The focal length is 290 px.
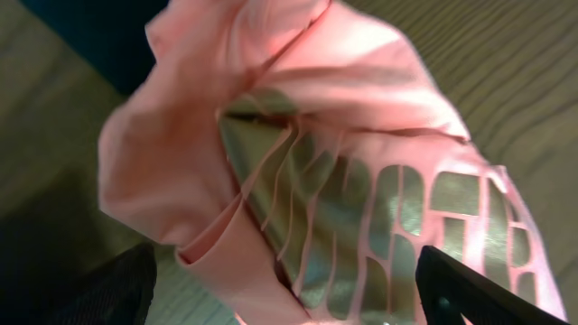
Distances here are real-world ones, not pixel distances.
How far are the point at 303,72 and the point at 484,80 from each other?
0.375ft

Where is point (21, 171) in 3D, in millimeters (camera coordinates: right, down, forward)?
(-122, 5, 133)

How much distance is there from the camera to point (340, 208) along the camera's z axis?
0.108 meters

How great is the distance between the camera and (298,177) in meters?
0.107

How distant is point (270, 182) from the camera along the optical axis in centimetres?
10.1

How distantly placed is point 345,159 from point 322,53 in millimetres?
43

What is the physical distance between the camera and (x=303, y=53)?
115 millimetres

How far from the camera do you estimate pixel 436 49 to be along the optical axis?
161mm

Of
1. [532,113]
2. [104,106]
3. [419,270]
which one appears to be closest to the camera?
[419,270]

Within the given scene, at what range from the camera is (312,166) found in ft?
0.355

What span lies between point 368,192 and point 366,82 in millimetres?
42

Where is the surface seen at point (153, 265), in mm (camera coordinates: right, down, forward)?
(-43, 34, 95)

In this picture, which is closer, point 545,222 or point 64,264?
point 64,264

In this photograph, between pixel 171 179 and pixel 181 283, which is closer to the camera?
pixel 171 179

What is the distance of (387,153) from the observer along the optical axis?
113 millimetres

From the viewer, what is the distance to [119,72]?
141 mm

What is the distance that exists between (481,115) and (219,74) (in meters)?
0.141
